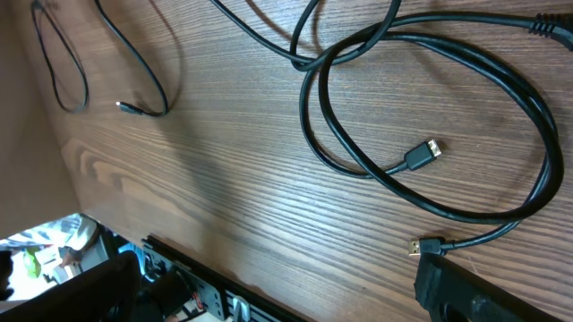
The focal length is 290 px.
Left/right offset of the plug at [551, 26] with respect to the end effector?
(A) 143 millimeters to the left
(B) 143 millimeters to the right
B
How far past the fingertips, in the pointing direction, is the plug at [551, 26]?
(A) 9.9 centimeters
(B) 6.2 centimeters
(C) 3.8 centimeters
A
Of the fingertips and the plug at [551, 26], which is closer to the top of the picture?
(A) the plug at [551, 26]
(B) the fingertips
A
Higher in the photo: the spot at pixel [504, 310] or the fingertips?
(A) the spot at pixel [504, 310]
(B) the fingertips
B
